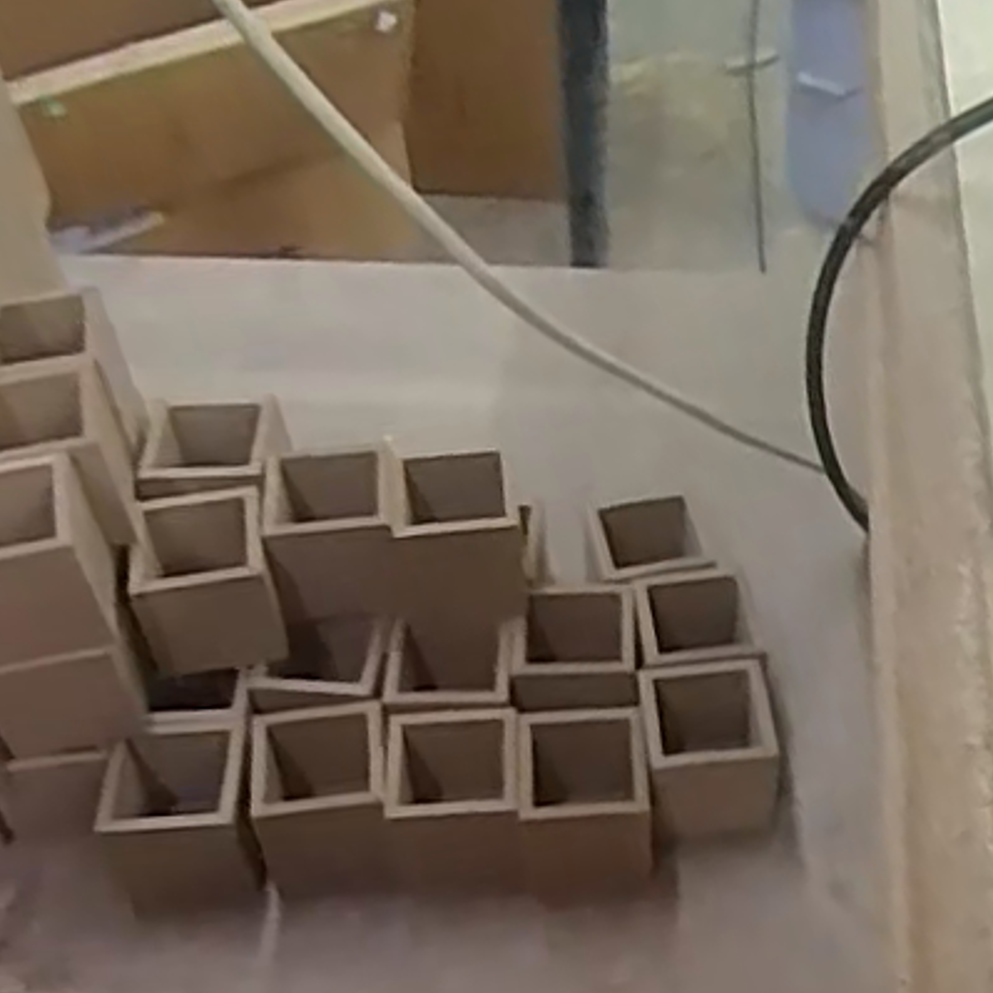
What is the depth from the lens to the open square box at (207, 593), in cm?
68.2
